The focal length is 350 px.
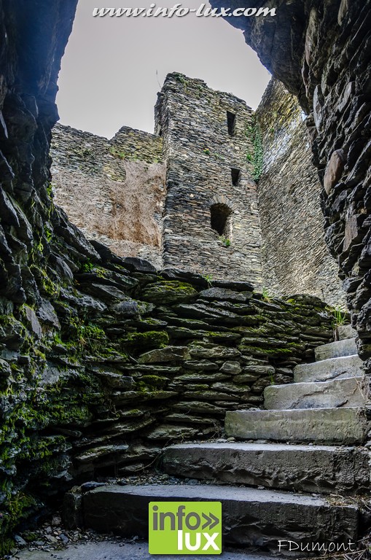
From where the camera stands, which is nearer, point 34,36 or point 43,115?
point 34,36

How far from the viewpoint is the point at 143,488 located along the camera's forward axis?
6.62 feet

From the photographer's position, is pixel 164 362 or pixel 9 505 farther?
pixel 164 362

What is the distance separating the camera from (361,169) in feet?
5.32

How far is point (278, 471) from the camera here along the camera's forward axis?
1.88 meters

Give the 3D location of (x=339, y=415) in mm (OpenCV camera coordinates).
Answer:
(861, 761, 1958)

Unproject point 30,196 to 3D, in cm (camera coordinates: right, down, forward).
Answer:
(-73, -39, 164)

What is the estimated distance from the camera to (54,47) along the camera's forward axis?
1.59 meters

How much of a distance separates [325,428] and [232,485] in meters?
0.64

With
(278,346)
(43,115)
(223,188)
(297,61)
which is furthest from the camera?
(223,188)

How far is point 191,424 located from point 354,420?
1254mm

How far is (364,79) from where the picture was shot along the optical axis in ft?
5.05

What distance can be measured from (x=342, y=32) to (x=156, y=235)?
6.34 m

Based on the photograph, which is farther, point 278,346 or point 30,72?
point 278,346

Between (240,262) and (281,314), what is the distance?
5006 mm

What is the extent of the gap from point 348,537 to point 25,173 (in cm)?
205

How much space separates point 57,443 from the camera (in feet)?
6.18

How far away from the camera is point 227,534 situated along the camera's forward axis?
1656 mm

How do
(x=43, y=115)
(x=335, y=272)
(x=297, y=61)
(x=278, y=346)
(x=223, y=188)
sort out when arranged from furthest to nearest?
(x=223, y=188)
(x=335, y=272)
(x=278, y=346)
(x=297, y=61)
(x=43, y=115)

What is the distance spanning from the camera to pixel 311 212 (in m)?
8.23

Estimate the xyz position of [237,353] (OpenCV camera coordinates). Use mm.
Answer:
(453, 641, 3061)

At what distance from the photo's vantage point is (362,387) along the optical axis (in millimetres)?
2014

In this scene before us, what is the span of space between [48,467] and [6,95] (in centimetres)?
173
